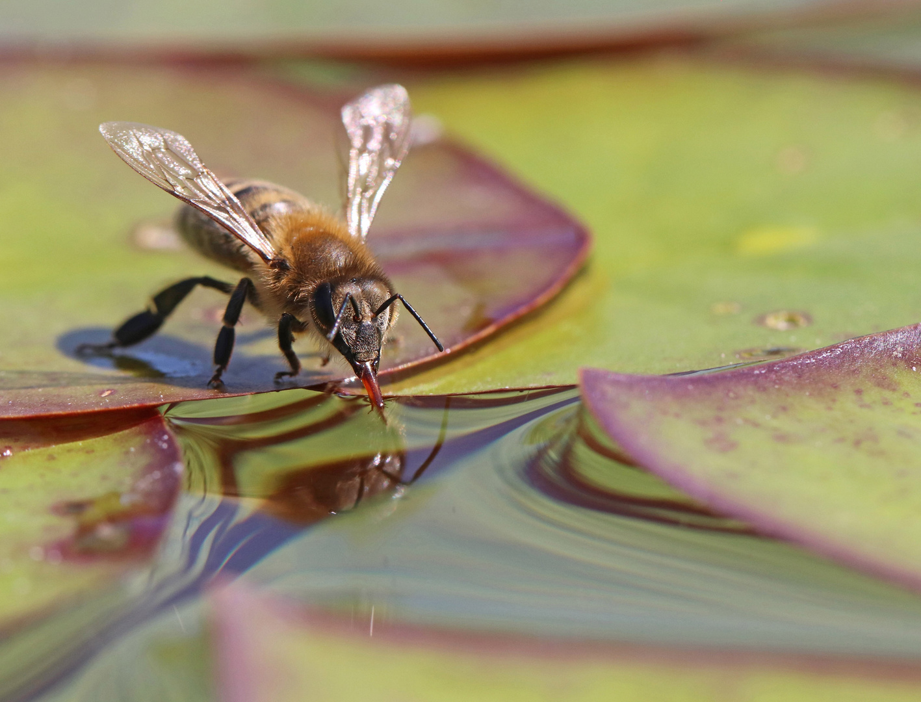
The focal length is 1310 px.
camera range to the bee located at 283,242 (inches) ... 2
